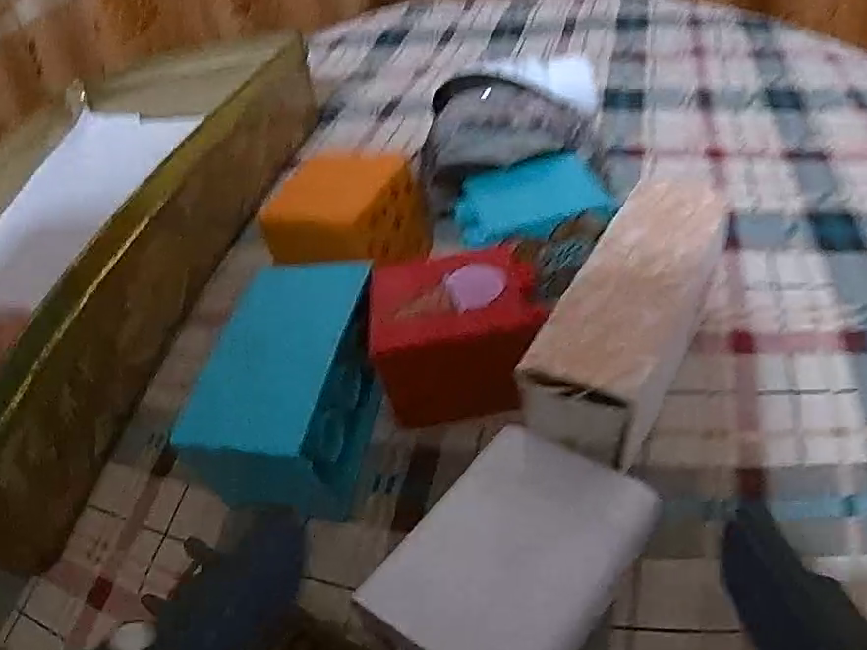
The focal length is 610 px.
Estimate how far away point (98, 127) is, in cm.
32.0
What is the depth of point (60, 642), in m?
0.118
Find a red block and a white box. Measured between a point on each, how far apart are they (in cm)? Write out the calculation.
Red block: pixel (451, 330), depth ≈ 14.1 cm
White box: pixel (599, 370), depth ≈ 11.4 cm
Offset across the image ≈ 3.2 cm
Depth offset = 14.1 - 11.4 = 2.7 cm
Total distance = √(offset across the image² + depth offset²) = √(3.2² + 2.7²) = 4.2 cm
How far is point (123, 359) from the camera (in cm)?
17.3
